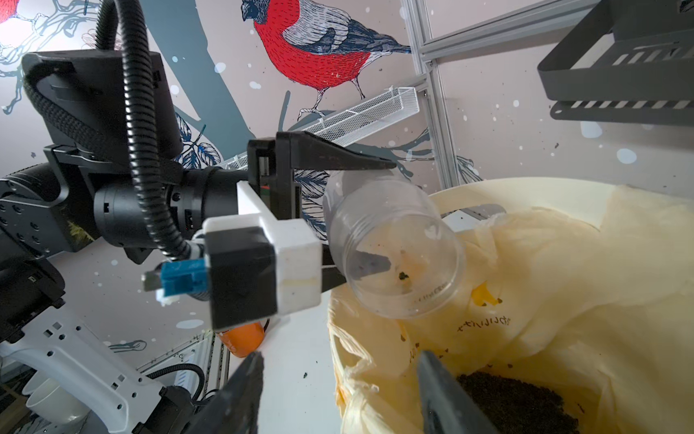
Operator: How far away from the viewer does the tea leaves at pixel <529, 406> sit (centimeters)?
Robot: ~37.9 centimeters
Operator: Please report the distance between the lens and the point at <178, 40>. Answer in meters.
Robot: ~0.535 meters
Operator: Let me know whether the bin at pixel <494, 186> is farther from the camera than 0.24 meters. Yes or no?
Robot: Yes
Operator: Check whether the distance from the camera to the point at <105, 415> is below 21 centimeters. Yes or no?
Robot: No
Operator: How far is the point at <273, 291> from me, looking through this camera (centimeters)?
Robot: ~10.9 centimeters
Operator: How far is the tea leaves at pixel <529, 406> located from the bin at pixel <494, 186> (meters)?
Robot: ~0.286 meters
